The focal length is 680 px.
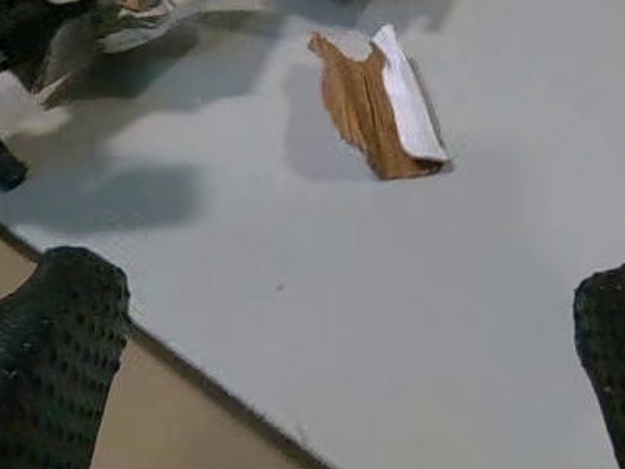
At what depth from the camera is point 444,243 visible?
0.230m

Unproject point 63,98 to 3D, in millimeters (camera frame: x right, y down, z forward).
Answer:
(-124, -67, 334)

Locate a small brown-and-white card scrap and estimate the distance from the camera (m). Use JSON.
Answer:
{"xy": [379, 103], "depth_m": 0.276}

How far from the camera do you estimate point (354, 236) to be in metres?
0.238

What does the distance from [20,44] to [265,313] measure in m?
0.163

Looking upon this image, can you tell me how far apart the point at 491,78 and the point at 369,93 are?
60 mm

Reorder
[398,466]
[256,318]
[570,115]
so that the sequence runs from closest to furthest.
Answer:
[398,466] → [256,318] → [570,115]

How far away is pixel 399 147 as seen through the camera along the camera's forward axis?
26.2cm

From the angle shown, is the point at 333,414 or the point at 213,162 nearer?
the point at 333,414

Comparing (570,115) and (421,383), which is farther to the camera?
(570,115)

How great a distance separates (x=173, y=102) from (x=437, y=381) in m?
0.194

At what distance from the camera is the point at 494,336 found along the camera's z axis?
200mm

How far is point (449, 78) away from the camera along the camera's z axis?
0.305 metres

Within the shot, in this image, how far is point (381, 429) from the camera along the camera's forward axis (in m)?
0.182

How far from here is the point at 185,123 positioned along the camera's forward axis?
1.001 feet

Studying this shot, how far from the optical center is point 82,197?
275 millimetres

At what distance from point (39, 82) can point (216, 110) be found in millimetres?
82

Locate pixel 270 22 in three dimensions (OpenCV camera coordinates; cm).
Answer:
(-2.3, -11.6, 36.8)
